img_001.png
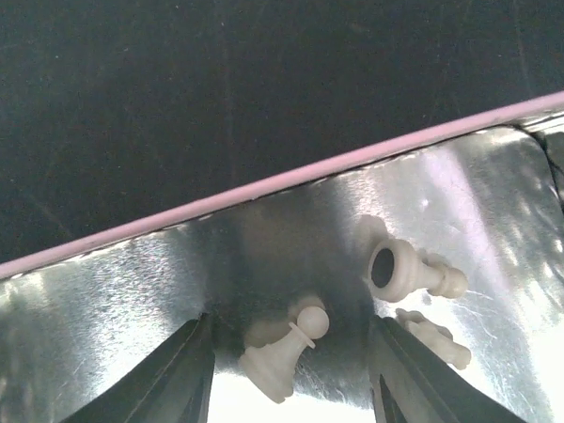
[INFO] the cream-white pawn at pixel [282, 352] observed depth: 96mm
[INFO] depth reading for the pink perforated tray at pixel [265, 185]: 102mm
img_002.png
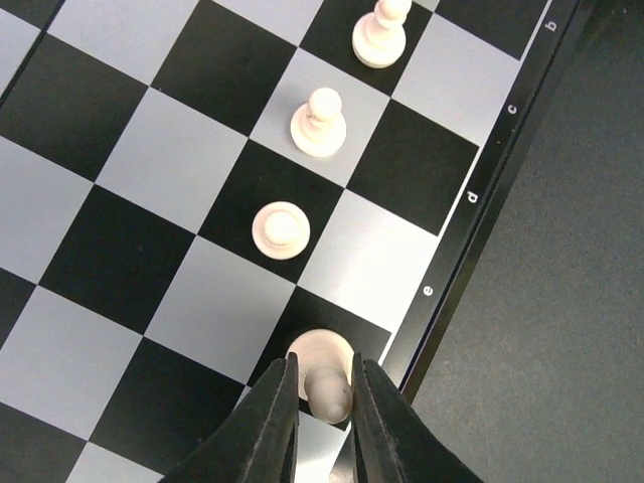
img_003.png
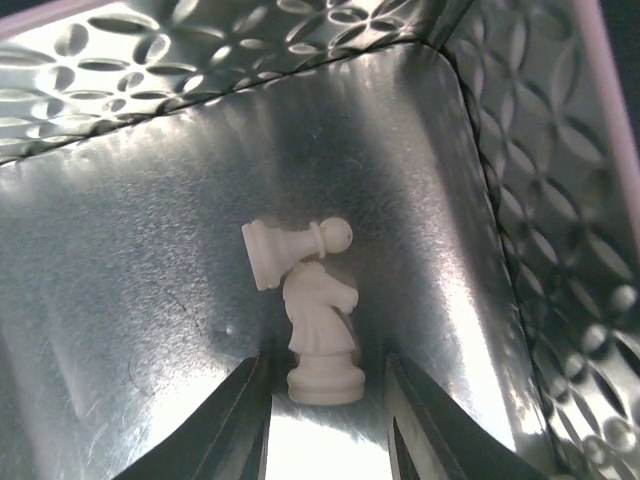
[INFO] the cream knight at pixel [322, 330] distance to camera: 89mm
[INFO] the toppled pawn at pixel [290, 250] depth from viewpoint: 92mm
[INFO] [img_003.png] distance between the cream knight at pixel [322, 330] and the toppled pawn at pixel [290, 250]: 20mm
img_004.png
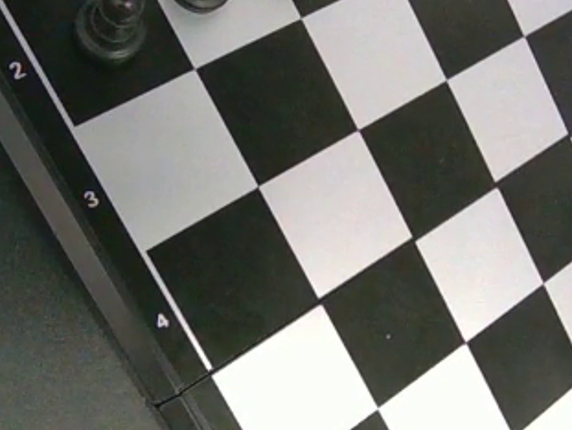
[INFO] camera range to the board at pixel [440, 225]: 194mm
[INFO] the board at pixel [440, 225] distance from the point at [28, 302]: 106mm
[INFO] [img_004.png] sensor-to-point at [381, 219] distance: 188mm
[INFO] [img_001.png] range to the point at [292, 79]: 102mm
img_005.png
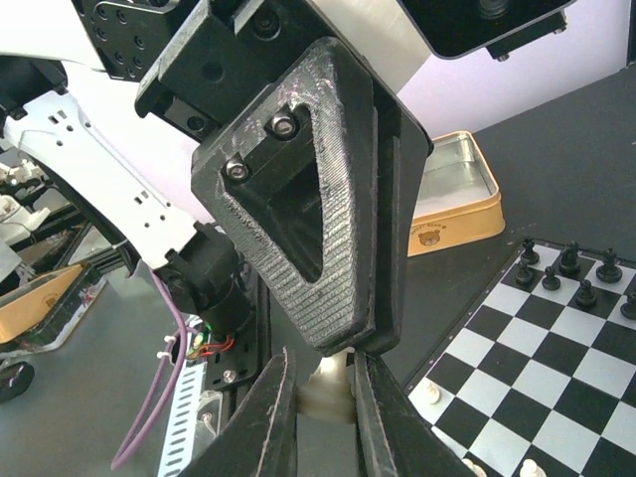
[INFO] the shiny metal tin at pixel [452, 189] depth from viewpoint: 574mm
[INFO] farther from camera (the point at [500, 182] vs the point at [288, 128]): the point at [500, 182]
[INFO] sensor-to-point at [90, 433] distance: 482mm
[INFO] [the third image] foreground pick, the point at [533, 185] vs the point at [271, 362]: the point at [533, 185]
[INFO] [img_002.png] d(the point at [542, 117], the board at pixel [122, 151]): 128mm
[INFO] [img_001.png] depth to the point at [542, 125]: 98mm
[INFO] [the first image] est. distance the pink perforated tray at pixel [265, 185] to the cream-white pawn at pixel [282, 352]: 45mm
